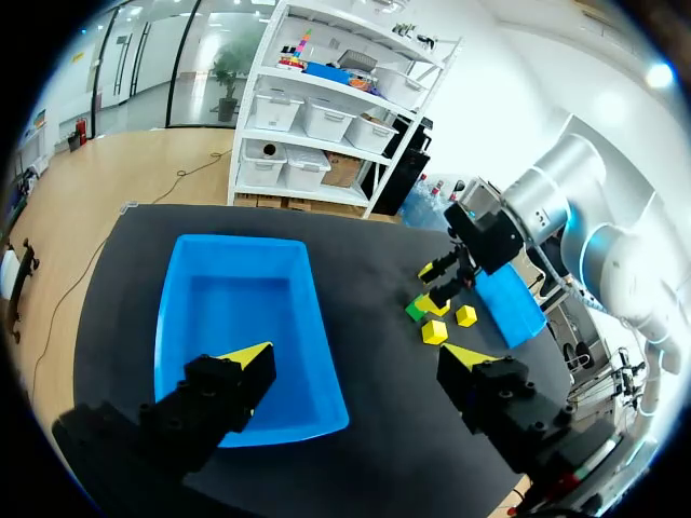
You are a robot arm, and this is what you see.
Please compute the straight-line distance between the spot at x=280, y=139 and the spot at x=236, y=329. Give it in millimetres.
Approximately 1287 mm.
What's the depth to the spot at x=442, y=436? Give it in millimetres.
Approximately 241 mm.
Is the spot at x=233, y=117 more remote from the camera than the spot at x=280, y=139? True or false?
True.
How far is it from the spot at x=524, y=112 over to the spot at x=442, y=436? Give it in millimetres.
Approximately 3439 mm.
Are the camera and the spot at x=524, y=112 separated by more than 800 mm? True or false?
True.
Distance between the spot at x=373, y=258 and the spot at x=256, y=268 please
Give it in millimetres.
Approximately 230 mm.
Can you tell if the spot at x=256, y=268 is more than 670 mm away from the camera? True or false?
False.
What's the camera's distance to the spot at x=236, y=329? Give it in millimetres.
Approximately 242 mm.
